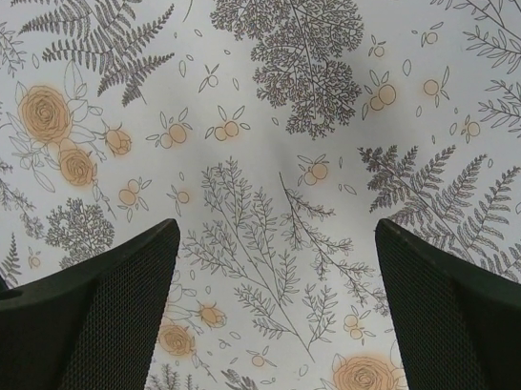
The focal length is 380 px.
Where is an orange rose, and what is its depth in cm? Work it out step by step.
Position in the image: (45, 116)
Endpoints: (31, 87), (58, 141)
Apparent size = √((58 − 31)² + (141 − 87)²) = 60 px
Physical size ≈ 4.0 cm
Depth = focal length × physical size ÷ apparent size = 380 × 4.0 ÷ 60 = 25.3 cm
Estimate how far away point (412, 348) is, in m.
0.109
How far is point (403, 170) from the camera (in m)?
0.223
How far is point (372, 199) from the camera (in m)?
0.230
